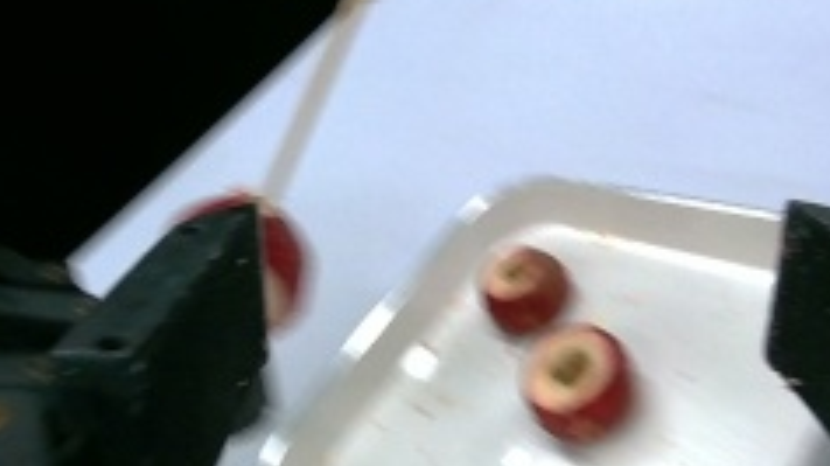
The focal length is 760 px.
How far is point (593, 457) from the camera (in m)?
0.203
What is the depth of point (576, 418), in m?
0.196
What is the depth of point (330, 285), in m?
0.338
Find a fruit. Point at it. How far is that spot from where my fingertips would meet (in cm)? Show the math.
Where the fingertips would meet: at (510, 243), depth ~ 11.2 cm
Fruit: at (579, 369), depth ~ 20.6 cm
Ahead = object depth - fingertip depth = 20.6 - 11.2 = 9.4 cm
Right of the fingertips ~ 2.6 cm
Down from the fingertips ~ 4.0 cm
Total distance = sqrt(ahead**2 + right**2 + down**2) = sqrt(9.4**2 + 2.6**2 + 4.0**2) = 10.5 cm
